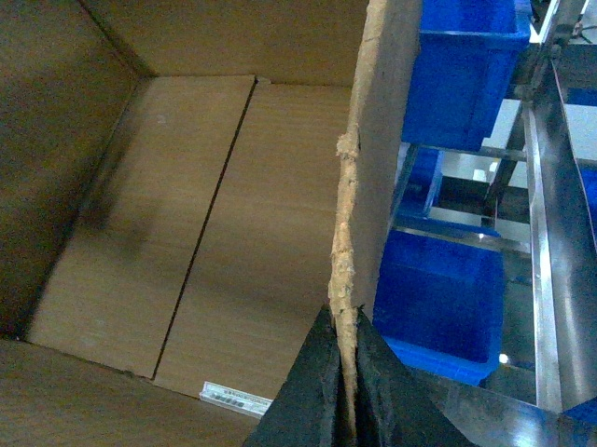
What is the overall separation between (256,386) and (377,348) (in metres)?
0.22

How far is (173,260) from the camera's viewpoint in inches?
13.03

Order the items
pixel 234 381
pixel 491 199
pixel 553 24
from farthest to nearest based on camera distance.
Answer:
1. pixel 491 199
2. pixel 553 24
3. pixel 234 381

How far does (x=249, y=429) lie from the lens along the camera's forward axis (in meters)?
0.23

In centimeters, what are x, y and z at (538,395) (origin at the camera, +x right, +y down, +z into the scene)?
(24.0, 17.0, 37.9)

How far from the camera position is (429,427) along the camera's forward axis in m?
0.06

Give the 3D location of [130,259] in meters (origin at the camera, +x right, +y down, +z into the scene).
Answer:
(-0.157, 0.027, 0.339)

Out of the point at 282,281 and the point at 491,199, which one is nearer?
the point at 282,281

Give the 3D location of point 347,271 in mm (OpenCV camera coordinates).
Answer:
(10, 10, 87)

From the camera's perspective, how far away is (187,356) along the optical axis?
0.965 ft

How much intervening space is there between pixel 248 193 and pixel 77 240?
0.17 metres

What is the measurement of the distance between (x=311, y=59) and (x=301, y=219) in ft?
0.49

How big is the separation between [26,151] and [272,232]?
22.2 cm

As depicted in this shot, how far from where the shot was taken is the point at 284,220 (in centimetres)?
32.7

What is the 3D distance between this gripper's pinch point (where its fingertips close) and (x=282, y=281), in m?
0.21

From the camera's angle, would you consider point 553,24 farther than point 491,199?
No

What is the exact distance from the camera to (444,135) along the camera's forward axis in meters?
0.61

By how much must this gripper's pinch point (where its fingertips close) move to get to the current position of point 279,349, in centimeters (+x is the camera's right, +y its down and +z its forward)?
(-2.7, 6.8, 18.2)

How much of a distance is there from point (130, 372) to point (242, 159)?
207 millimetres

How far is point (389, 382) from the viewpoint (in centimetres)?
7.1

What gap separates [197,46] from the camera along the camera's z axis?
1.202 feet

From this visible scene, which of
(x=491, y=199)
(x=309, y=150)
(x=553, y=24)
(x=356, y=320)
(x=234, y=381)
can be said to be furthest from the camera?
(x=491, y=199)

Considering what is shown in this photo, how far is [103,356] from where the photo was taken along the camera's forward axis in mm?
306

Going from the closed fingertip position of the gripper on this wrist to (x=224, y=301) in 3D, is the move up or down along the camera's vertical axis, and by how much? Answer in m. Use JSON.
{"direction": "down", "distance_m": 0.036}

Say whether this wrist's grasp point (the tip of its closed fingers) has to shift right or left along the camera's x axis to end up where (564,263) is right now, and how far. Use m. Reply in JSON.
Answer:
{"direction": "right", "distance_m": 0.298}

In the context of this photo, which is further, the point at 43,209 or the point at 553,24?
the point at 553,24

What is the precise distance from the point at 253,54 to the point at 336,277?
0.33m
